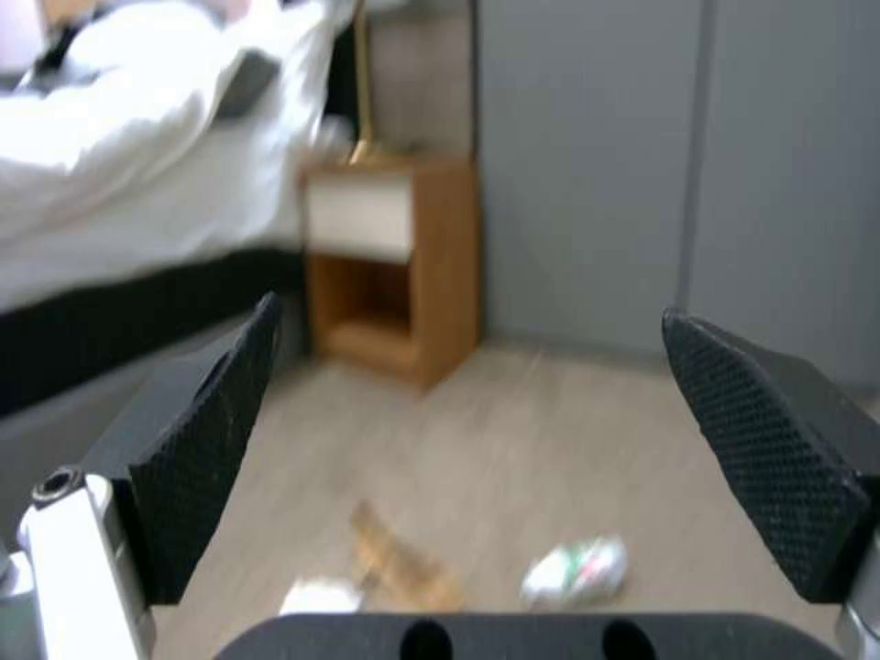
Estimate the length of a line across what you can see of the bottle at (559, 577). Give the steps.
Actual span ~ 13.3 cm
Edge pixels: (521, 585), (626, 564)
Span in pixels = sqrt((626 - 521)**2 + (585 - 564)**2) = 107 px
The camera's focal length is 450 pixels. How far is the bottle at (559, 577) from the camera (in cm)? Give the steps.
Distance from the camera = focal length * actual span / span in pixels = 450 * 13.3 / 107 = 55.9 cm
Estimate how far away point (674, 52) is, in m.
0.95
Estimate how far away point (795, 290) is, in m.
0.95
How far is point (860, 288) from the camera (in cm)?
90.5
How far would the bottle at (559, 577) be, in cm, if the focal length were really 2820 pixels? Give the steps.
Distance from the camera = focal length * actual span / span in pixels = 2820 * 13.3 / 107 = 350.5 cm
